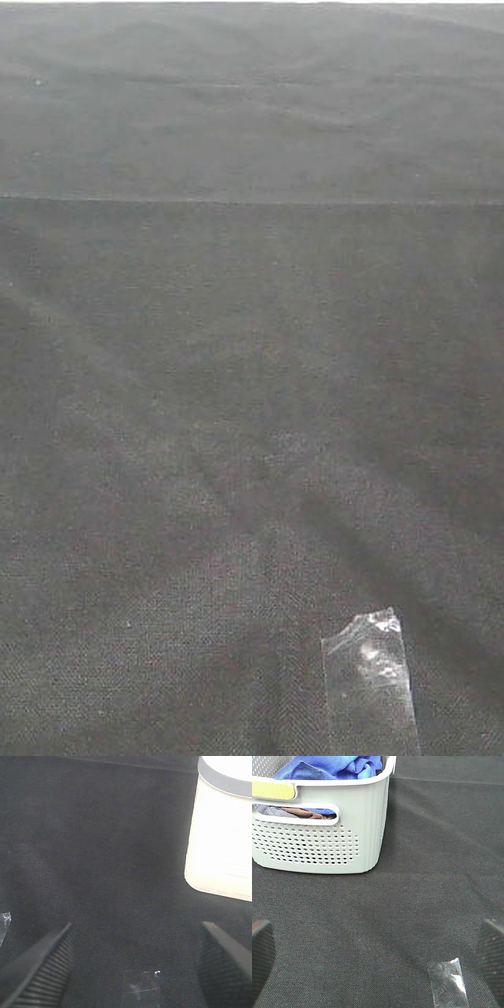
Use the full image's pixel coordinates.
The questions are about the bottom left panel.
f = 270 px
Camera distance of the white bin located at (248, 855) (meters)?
0.331 meters from the camera.
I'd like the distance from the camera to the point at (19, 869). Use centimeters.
It's 44.9 centimeters away.
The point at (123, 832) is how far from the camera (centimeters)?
Close to 50.4 centimeters.
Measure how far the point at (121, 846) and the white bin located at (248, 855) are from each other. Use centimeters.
Somewhere around 22.2 centimeters.
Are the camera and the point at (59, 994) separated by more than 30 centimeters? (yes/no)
no
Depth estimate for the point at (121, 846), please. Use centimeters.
The point at (121, 846) sits about 48.2 centimeters away.
